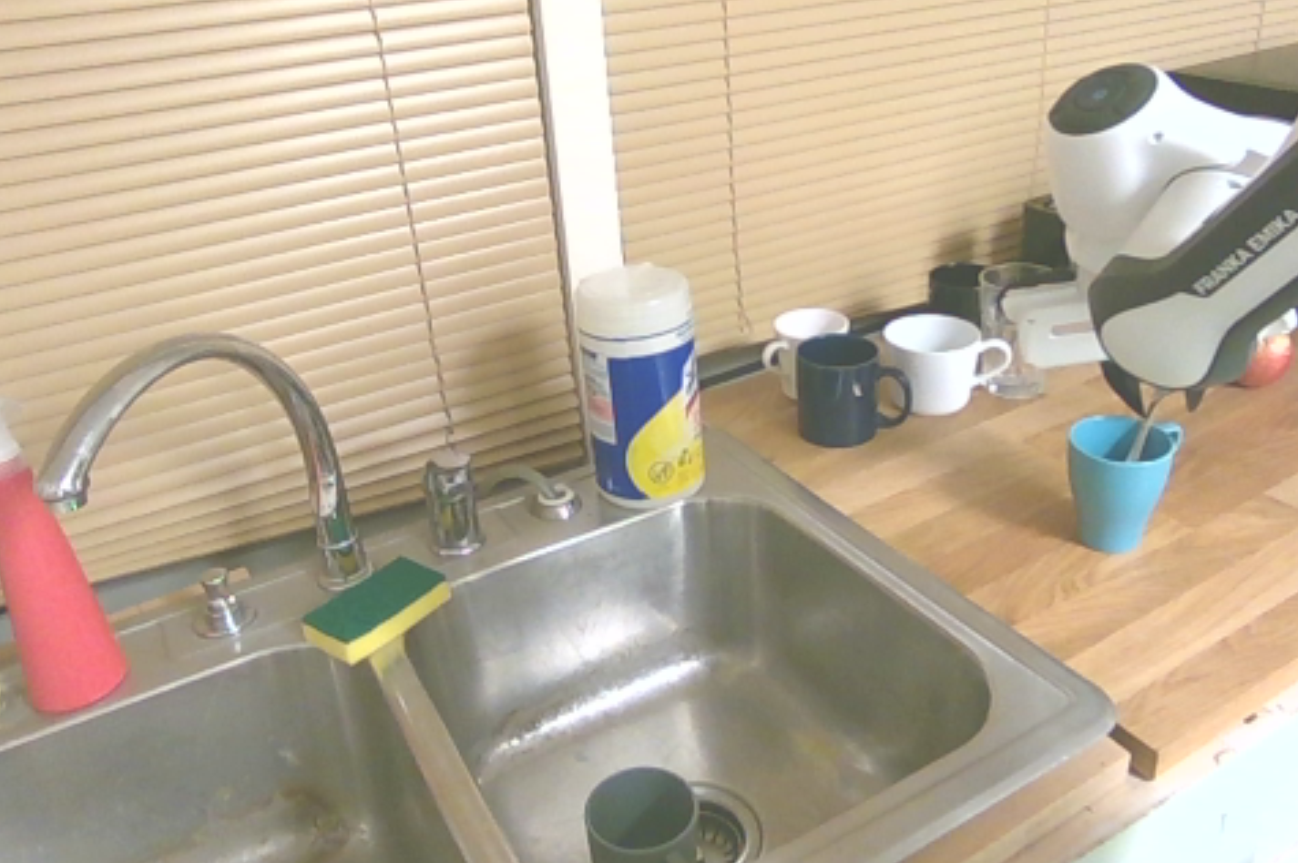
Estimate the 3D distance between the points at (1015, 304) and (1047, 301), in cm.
2.6
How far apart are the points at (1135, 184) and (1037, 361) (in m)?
0.22
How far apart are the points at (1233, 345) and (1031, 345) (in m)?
0.26
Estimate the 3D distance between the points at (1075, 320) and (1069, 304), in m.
0.02
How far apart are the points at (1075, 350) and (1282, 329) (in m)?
0.14
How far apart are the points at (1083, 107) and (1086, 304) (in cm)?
18.1
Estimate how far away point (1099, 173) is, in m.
0.69
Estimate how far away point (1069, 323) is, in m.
0.84
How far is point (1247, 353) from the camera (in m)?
0.61
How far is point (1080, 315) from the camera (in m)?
0.82
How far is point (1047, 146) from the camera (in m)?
0.71
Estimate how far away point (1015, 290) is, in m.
0.83
